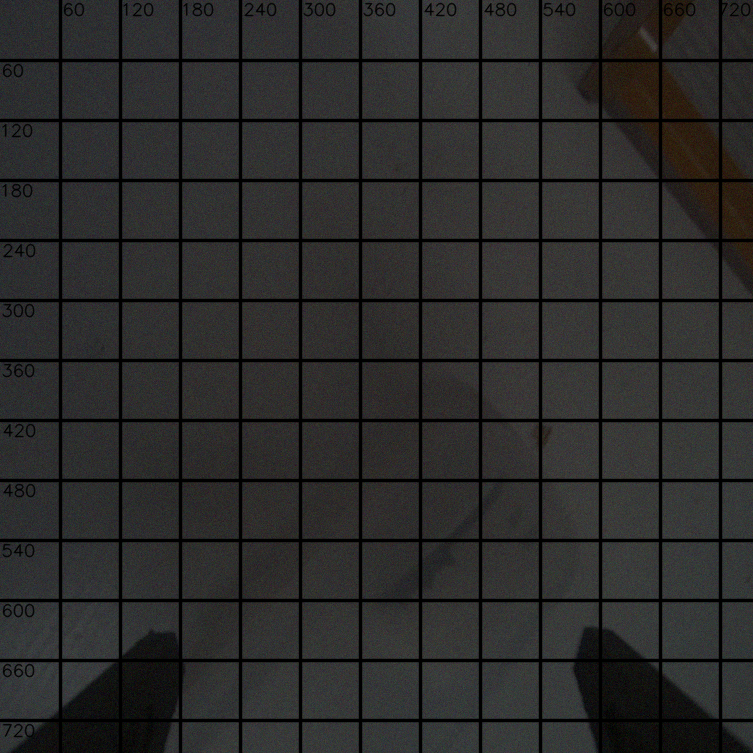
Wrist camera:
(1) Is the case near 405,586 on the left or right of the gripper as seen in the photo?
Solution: right
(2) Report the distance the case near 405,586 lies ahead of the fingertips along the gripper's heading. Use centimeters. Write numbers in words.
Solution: five centimetres
